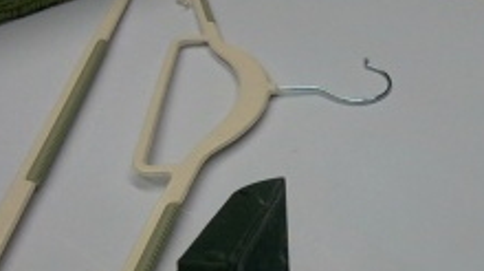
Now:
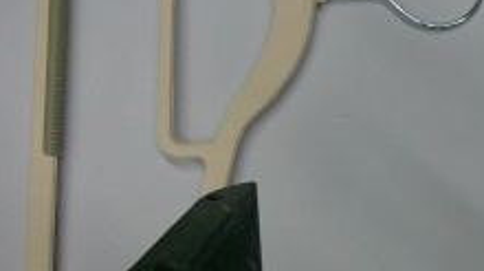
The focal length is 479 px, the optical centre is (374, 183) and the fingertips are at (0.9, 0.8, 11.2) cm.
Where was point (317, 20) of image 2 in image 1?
[270, 104]
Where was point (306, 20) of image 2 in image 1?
[262, 100]
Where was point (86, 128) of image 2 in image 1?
[70, 164]
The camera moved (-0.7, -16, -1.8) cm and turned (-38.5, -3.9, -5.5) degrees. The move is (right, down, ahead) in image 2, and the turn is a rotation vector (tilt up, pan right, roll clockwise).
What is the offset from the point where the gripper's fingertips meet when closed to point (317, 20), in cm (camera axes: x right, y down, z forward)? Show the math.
Match in image 1: (270, 104)
Lens distortion: small
Corrected for the turn = (270, 104) rotated by (38.5, 3.9, 5.5) degrees = (297, -356)
Disparity in y = -356 − 20 = -376 px
Pixels from centre = -356 − 183 = -539 px
Depth = (focal length × move down − pixels from centre × move ahead) / disparity = (479 × (-16) − (-539) × (-1.8)) / (-376) = (-7664 − 970.2) / (-376) = -8634.2 / (-376) = 23.0 cm
Right of the camera = (x − centre x) × depth / focal length = (317 − 374) × 23.0 / 479 = -2.7 cm
Down from the camera = (y − centre y) × depth / focal length = (20 − 183) × 23.0 / 479 = -7.8 cm
From the fingertips = (right, down, depth) − fingertips = (-2.7, -7.8, 23.0) − (0.9, 0.8, 11.2) = (-3.6, -8.6, 11.8) cm
Between the fingers? no
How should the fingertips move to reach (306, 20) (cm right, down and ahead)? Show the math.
Match in image 1: (262, 100)
Lens distortion: small
Corrected for the turn = (262, 100) rotated by (38.5, 3.9, 5.5) degrees = (285, -366)
Disparity in y = -366 − 20 = -386 px
Pixels from centre = -366 − 183 = -549 px
Depth = (focal length × move down − pixels from centre × move ahead) / disparity = (479 × (-16) − (-549) × (-1.8)) / (-386) = (-7664 − 988.2) / (-386) = -8652.2 / (-386) = 22.4 cm
Right of the camera = (x − centre x) × depth / focal length = (306 − 374) × 22.4 / 479 = -3.2 cm
Down from the camera = (y − centre y) × depth / focal length = (20 − 183) × 22.4 / 479 = -7.6 cm
From the fingertips = (right, down, depth) − fingertips = (-3.2, -7.6, 22.4) − (0.9, 0.8, 11.2) = (-4.1, -8.4, 11.2) cm
Between the fingers? no
